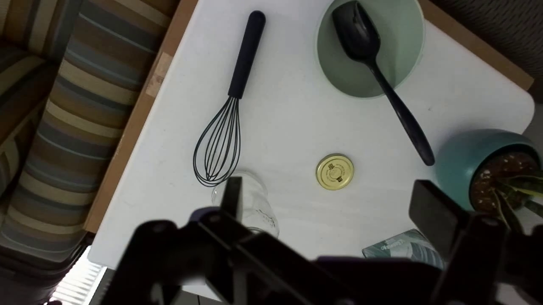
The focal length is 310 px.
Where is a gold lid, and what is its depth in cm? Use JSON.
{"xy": [334, 167], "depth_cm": 52.7}
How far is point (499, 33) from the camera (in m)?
0.578
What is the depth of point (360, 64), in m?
0.459
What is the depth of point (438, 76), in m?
0.517
